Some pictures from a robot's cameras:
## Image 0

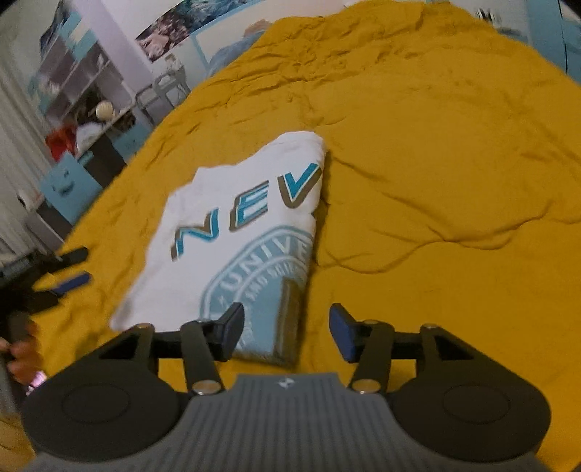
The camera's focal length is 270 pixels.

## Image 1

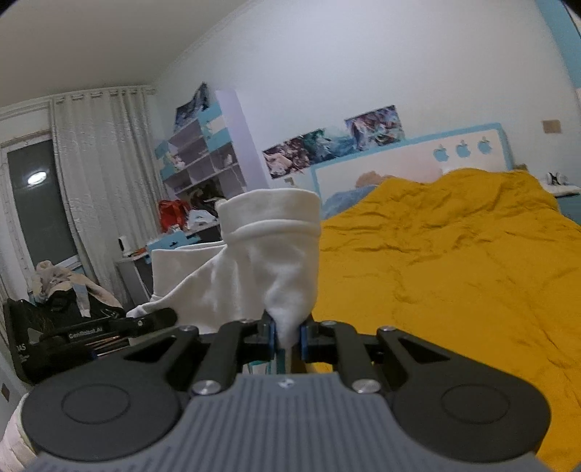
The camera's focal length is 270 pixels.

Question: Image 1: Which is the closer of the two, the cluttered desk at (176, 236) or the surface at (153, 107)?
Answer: the cluttered desk at (176, 236)

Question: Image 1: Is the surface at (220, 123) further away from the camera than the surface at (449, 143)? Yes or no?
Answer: yes

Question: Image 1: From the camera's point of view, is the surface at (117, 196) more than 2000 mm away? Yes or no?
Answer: yes

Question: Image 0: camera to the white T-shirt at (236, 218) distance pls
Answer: 304 mm

